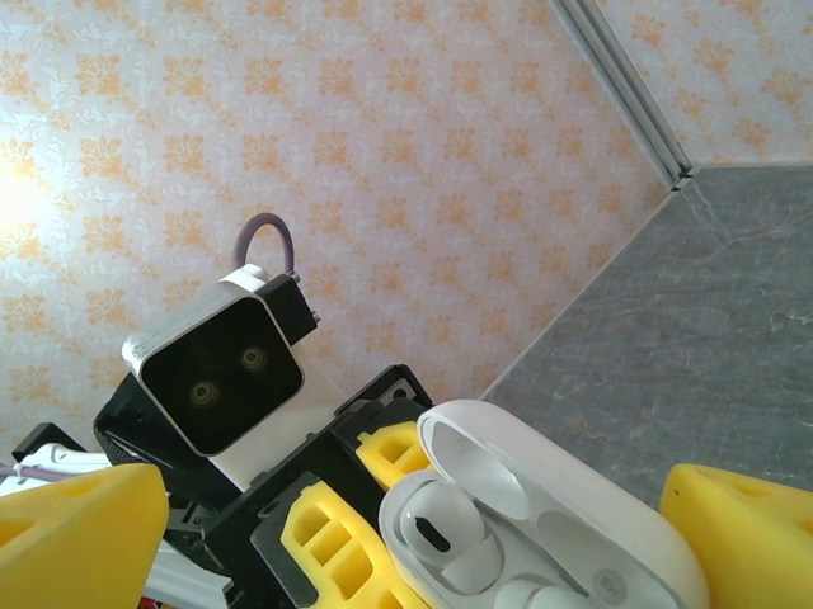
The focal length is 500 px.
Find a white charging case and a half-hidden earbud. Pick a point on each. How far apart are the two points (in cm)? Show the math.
White charging case: pixel (551, 510), depth ≈ 8.8 cm
Half-hidden earbud: pixel (445, 532), depth ≈ 9.6 cm
Difference in the image plane ≈ 2.0 cm
Depth difference = 9.6 − 8.8 = 0.8 cm
Total distance = √(difference in the image plane² + depth difference²) = √(2.0² + 0.8²) = 2.2 cm
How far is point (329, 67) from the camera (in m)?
0.655
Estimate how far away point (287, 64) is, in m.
0.639
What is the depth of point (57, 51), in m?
0.568
